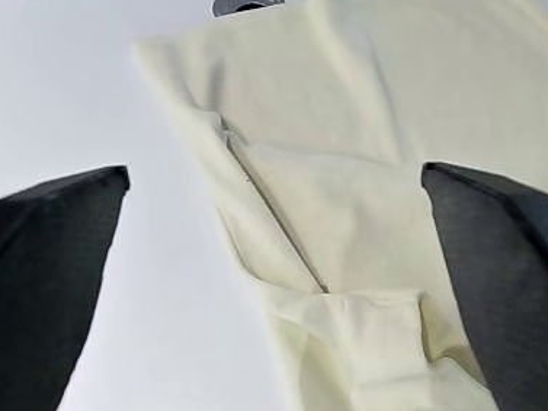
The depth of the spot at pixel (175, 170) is 28.4 centimetres.
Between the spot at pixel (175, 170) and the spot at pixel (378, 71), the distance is 16.0 centimetres.
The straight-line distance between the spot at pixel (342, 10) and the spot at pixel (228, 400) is 29.2 centimetres.
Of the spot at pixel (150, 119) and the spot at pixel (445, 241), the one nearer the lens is the spot at pixel (445, 241).
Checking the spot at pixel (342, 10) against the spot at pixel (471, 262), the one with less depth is the spot at pixel (471, 262).
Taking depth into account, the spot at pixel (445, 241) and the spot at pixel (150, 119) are 25.7 centimetres apart.
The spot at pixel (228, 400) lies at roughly 21.5 centimetres from the camera.
